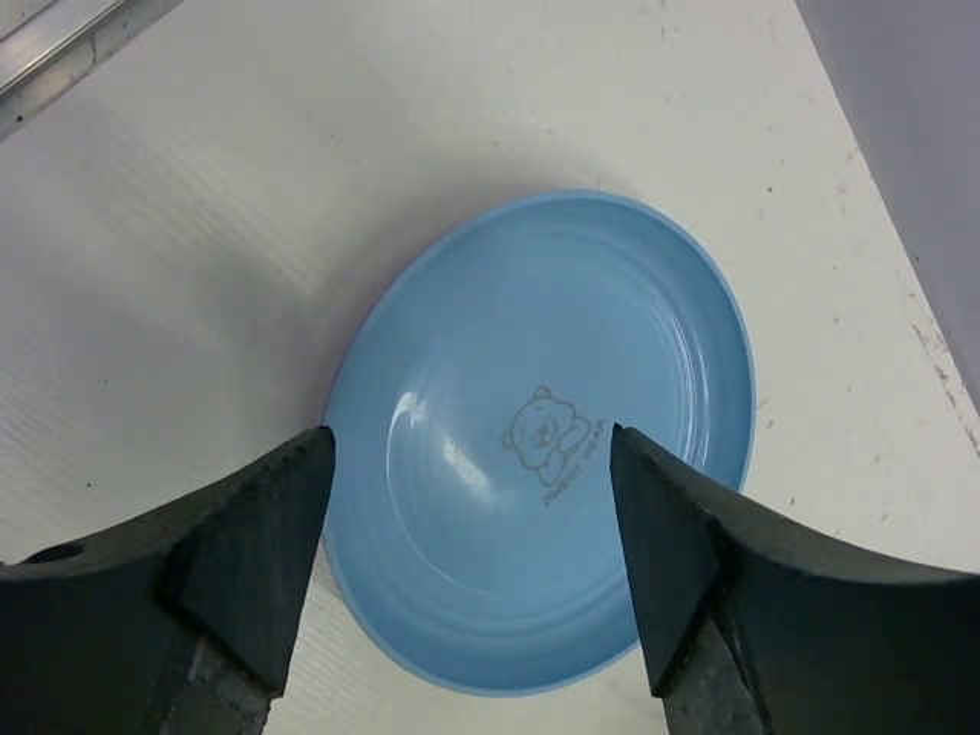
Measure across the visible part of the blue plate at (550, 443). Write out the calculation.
Physical span: about 19.8 cm
Edge pixels: (386, 653), (672, 224)
Span in pixels = sqrt((672 - 386)^2 + (653 - 224)^2) = 516 px
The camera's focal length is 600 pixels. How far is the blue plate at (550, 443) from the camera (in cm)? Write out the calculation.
Distance = focal length * physical span / span in pixels = 600 * 19.8 / 516 = 23.0 cm
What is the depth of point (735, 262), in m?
0.303
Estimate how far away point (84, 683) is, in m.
0.062
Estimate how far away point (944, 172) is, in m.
0.348
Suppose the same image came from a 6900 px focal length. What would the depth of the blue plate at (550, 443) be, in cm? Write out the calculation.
Distance = focal length * physical span / span in pixels = 6900 * 19.8 / 516 = 264.8 cm
